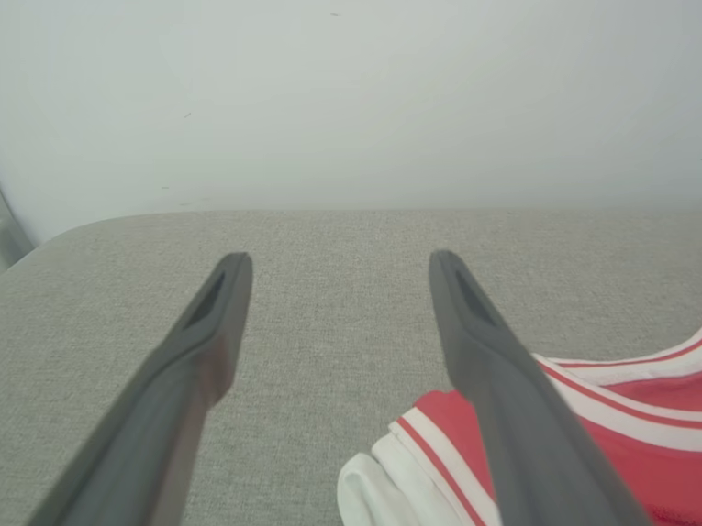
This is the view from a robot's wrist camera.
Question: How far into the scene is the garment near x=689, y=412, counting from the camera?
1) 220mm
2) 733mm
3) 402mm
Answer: 1) 220mm

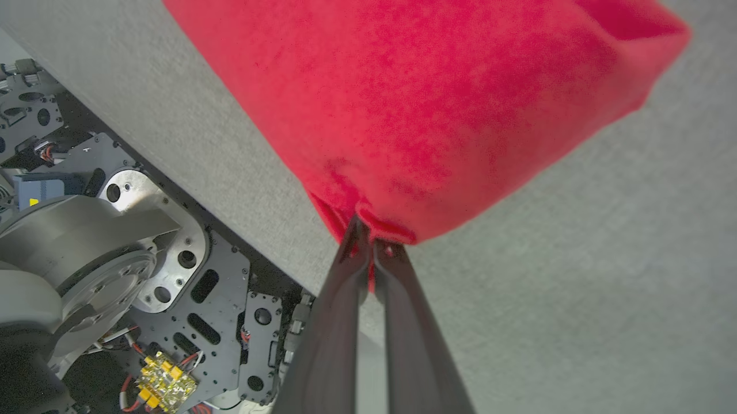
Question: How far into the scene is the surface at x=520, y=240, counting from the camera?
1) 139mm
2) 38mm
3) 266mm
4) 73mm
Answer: 1) 139mm

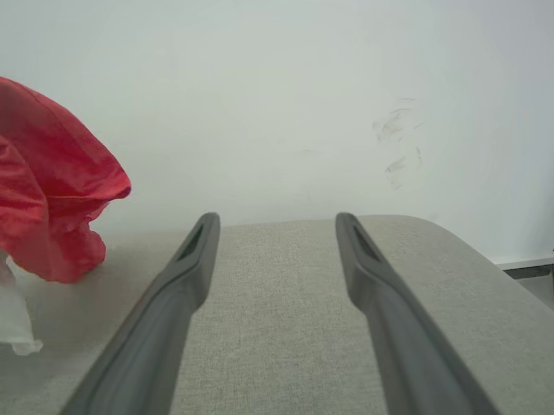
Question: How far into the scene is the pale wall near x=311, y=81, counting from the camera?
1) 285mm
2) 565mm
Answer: 2) 565mm

